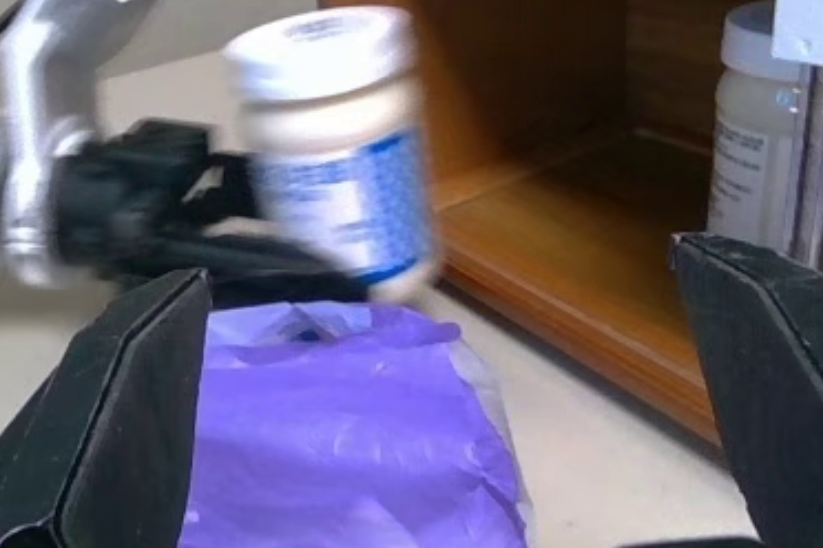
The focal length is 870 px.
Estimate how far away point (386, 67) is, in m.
0.264
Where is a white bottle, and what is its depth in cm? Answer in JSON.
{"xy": [326, 85], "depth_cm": 25.7}
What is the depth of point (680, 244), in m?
0.111
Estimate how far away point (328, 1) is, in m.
0.348
